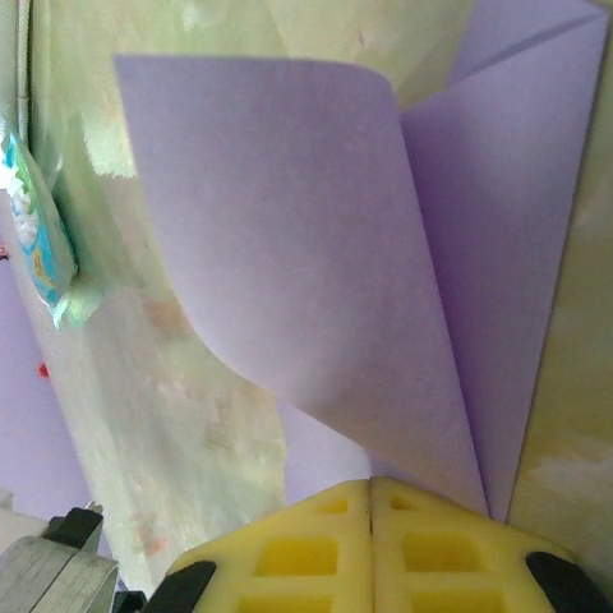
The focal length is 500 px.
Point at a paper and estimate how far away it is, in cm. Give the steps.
Location: (287, 213)
Edges: (140, 178), (558, 263)
Size in pixels = √((558 − 140)² + (263 − 178)²) = 427 px
Real size ≈ 4.8 cm
Distance from the camera = focal length × real size / size in pixels = 500 × 4.8 / 427 = 5.6 cm
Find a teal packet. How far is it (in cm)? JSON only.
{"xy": [46, 249], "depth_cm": 23.2}
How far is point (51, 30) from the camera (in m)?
0.18
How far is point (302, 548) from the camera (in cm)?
7.1
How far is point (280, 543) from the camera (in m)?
0.07
